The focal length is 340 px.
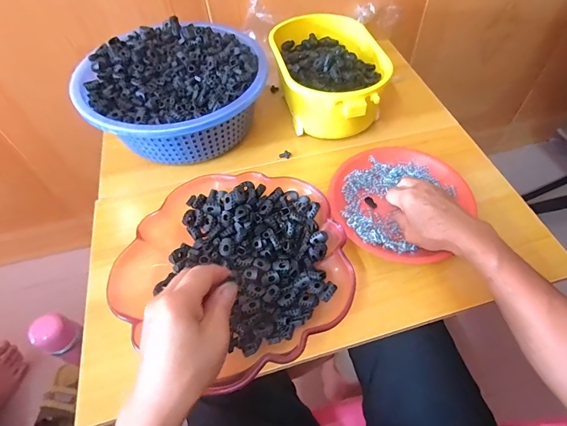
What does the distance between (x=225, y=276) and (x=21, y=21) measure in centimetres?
59.6

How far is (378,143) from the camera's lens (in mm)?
564

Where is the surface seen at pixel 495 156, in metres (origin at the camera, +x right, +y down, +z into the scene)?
(0.749, -0.201, 1.146)

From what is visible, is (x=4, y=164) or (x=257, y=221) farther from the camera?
(x=4, y=164)

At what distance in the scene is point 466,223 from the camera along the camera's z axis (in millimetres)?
350

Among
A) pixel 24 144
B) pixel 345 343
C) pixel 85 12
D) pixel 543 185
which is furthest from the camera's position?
pixel 543 185

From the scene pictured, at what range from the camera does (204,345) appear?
0.254 m

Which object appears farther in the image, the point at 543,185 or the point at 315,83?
the point at 543,185

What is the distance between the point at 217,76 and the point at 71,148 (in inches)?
17.69

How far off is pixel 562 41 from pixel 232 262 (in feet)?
4.451

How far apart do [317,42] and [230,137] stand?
0.251 meters

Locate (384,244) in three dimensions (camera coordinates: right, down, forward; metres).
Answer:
(0.129, 0.040, 0.422)

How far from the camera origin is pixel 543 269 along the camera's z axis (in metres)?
0.412

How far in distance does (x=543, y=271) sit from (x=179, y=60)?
1.954 feet

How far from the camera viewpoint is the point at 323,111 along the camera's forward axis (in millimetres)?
492

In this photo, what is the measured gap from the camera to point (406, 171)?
490 millimetres

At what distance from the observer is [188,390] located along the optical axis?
0.243 meters

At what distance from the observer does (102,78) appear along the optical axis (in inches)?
20.70

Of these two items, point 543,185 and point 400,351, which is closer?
point 400,351

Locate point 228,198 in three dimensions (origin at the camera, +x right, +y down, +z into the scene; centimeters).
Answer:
(-6.7, -1.8, 43.3)

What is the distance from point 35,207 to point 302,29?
85.0 cm

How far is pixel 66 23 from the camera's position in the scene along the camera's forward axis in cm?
60.4

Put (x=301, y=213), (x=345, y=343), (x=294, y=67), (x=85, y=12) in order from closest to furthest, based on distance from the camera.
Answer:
(x=345, y=343), (x=301, y=213), (x=294, y=67), (x=85, y=12)
